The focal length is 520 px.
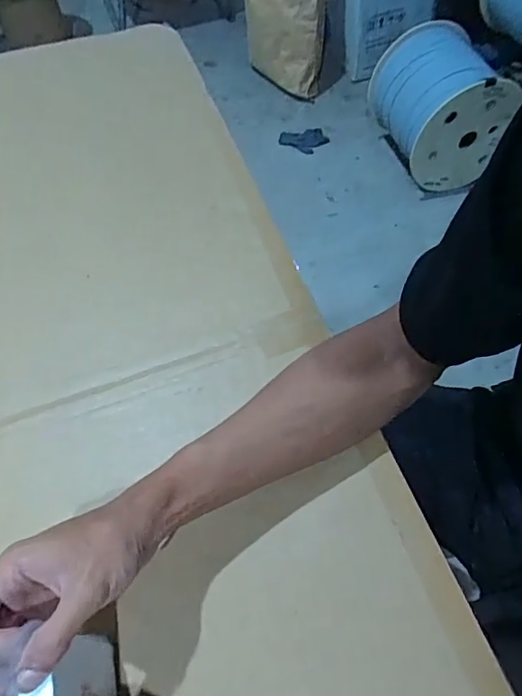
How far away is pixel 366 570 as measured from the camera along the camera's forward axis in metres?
0.41

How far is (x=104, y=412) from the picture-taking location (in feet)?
1.66

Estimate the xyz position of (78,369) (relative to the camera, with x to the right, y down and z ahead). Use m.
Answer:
(-0.182, 0.021, 0.528)

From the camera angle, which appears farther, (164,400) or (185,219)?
(185,219)

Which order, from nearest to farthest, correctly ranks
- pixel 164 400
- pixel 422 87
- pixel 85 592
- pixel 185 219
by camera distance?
1. pixel 85 592
2. pixel 164 400
3. pixel 185 219
4. pixel 422 87

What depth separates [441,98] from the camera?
4.574 feet

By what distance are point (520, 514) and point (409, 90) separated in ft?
4.52

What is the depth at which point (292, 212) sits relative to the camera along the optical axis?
1622mm

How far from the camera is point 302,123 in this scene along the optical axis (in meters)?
1.84

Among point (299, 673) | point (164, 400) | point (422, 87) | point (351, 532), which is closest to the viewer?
point (299, 673)

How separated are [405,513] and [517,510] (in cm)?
10.0

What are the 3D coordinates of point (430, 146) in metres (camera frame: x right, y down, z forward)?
(0.475, -0.565, 1.459)

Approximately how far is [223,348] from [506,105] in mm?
1325

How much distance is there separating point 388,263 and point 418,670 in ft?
4.00

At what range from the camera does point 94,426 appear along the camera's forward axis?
501mm

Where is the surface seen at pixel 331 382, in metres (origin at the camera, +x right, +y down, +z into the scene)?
(0.055, 0.027, 0.407)

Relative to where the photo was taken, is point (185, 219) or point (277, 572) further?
point (185, 219)

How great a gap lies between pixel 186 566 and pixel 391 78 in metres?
1.56

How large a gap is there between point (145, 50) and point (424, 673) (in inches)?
36.58

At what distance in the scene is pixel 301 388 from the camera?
40.7 centimetres

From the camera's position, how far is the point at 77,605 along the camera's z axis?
1.007 feet

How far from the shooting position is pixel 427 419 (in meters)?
0.50

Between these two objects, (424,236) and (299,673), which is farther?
(424,236)
